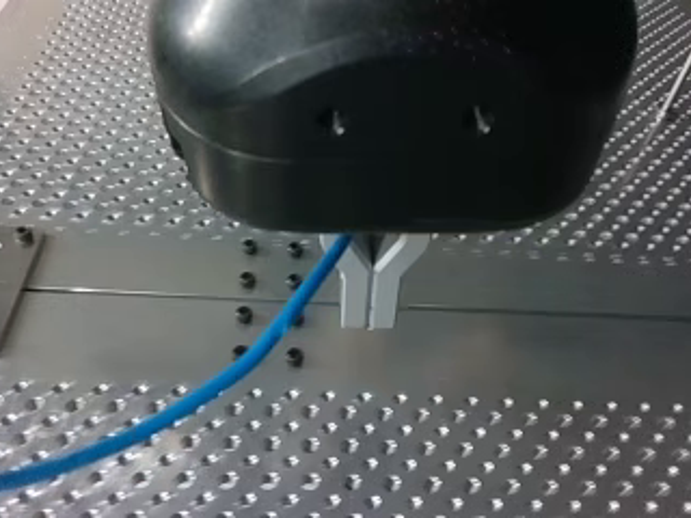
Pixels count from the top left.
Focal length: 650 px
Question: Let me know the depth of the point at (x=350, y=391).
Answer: Close to 14.1in.

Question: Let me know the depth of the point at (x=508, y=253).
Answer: Close to 18.1in.

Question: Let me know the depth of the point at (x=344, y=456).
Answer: Close to 12.9in.

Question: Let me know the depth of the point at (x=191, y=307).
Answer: Close to 15.3in.

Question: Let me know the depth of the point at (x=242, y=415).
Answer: Close to 13.3in.

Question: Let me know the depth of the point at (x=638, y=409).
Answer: Close to 14.9in.

